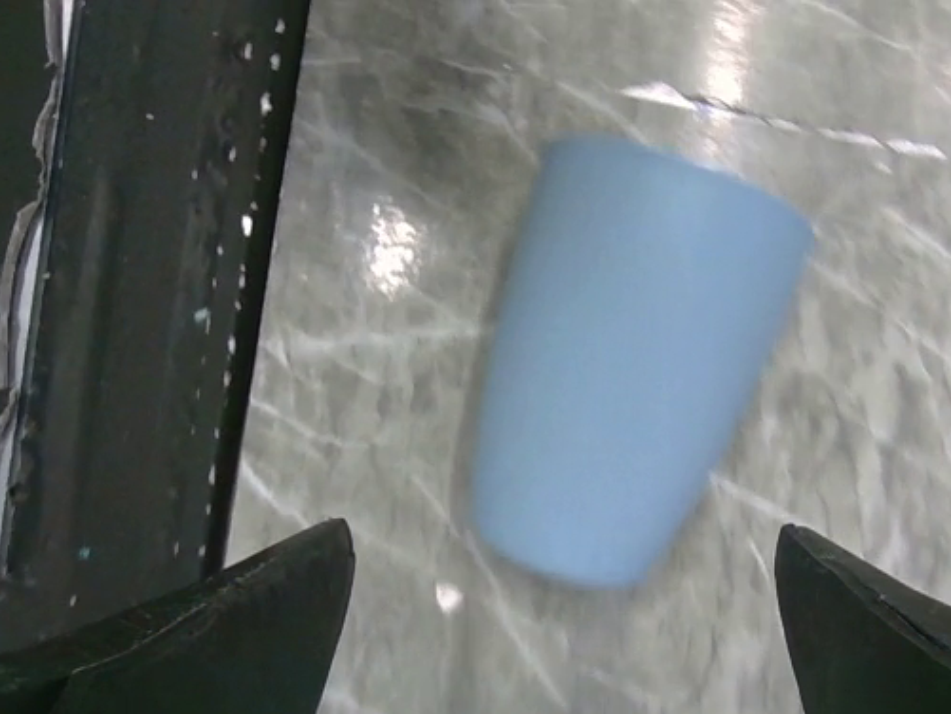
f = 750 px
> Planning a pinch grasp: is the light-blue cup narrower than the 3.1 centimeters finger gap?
no
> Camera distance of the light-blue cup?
It's roughly 18 centimeters from the lens.
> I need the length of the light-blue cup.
I'd guess 11 centimeters.
